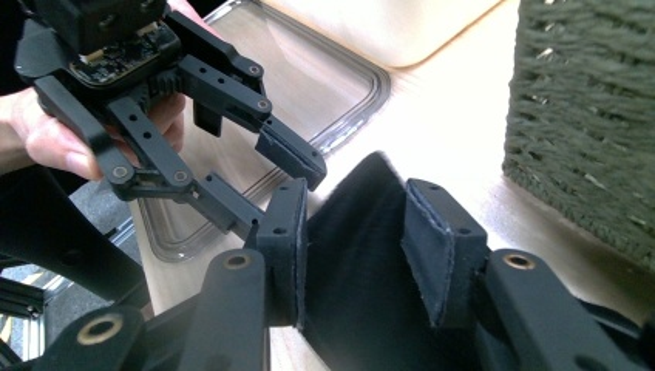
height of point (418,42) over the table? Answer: 0.019 metres
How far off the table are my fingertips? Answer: 0.066 metres
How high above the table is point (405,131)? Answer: 0.000 metres
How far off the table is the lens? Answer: 0.160 metres
